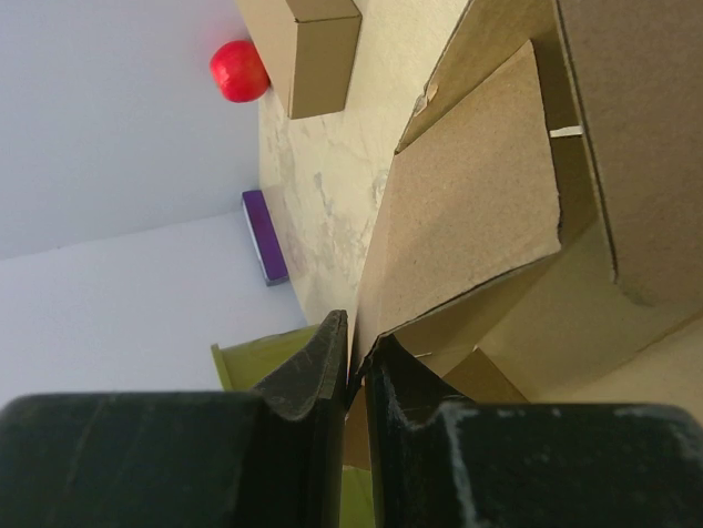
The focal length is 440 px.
Next, the distance between point (x=595, y=250) and point (x=32, y=152). (in metres) Roughly is fine. Digits only.
Answer:
0.73
Camera distance of point (x=562, y=355)? (in metres) Roughly is fine. Digits only.
Answer:
0.22
What distance is there between point (x=562, y=355) and point (x=642, y=168)? (in metres) Roughly is fine. Digits only.
Answer:
0.18
Say how far point (x=631, y=49) is from point (x=288, y=363). (in metres) Roughly is fine. Digits only.
Answer:
0.09
